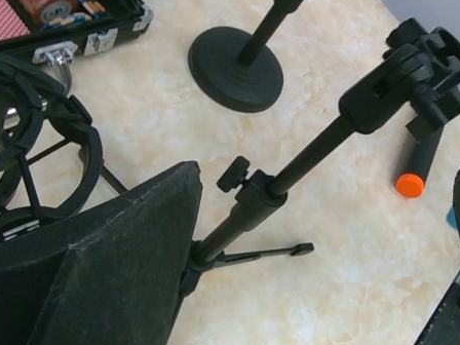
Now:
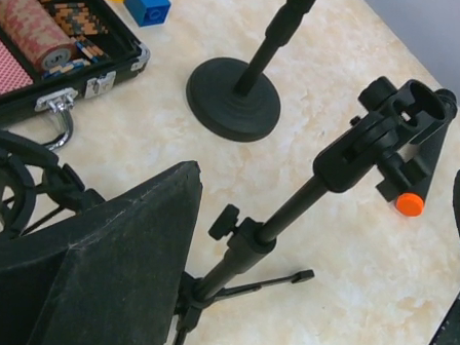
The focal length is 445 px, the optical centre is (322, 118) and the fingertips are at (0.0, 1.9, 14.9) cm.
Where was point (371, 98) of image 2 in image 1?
[401, 39]
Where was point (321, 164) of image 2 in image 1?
[348, 102]
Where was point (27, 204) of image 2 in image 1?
[33, 125]
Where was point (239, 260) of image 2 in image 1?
[249, 214]
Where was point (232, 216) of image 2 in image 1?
[242, 168]
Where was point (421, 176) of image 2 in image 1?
[455, 111]
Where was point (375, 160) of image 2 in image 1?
[408, 96]
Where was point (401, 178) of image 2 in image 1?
[436, 113]
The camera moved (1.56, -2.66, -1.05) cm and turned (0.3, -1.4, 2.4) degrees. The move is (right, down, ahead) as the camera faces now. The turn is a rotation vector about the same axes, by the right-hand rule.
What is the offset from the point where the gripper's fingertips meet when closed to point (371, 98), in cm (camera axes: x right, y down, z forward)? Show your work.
Match in image 1: (401, 39)
Lens distortion: small
Without the rotation = (401, 39) rotated by (-0.3, 1.4, -2.4) degrees = (409, 38)
Parallax in y = 38 − 98 = -60 px
Pixels from centre = 38 − 118 = -80 px
Depth = (focal length × move down − pixels from centre × move ahead) ÷ parallax = (445 × (-2.66) − (-80) × (-1.05)) ÷ (-60) = (-1183.7 − 84) ÷ (-60) = -1267.7 ÷ (-60) = 21.1 cm
Right of the camera = (x − centre x) × depth ÷ focal length = (371 − 322) × 21.1 ÷ 445 = 2.3 cm
Down from the camera = (y − centre y) × depth ÷ focal length = (98 − 118) × 21.1 ÷ 445 = -0.9 cm
Offset = (right, down, depth) − fingertips = (2.3, -0.9, 21.1) − (0.0, 1.9, 14.9) = (2.3, -2.8, 6.2) cm
Between the fingers? no
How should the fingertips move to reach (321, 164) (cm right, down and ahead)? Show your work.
Match in image 1: (348, 102)
Lens distortion: small
Without the rotation = (348, 102) rotated by (-0.3, 1.4, -2.4) degrees = (358, 103)
Parallax in y = 103 − 164 = -61 px
Pixels from centre = 103 − 118 = -15 px
Depth = (focal length × move down − pixels from centre × move ahead) ÷ parallax = (445 × (-2.66) − (-15) × (-1.05)) ÷ (-61) = (-1183.7 − 15.75) ÷ (-61) = -1199.45 ÷ (-61) = 19.7 cm
Right of the camera = (x − centre x) × depth ÷ focal length = (321 − 322) × 19.7 ÷ 445 = 0.0 cm
Down from the camera = (y − centre y) × depth ÷ focal length = (164 − 118) × 19.7 ÷ 445 = 2.0 cm
Offset = (right, down, depth) − fingertips = (0.0, 2.0, 19.7) − (0.0, 1.9, 14.9) = (0.0, 0.1, 4.8) cm
Between the fingers? no
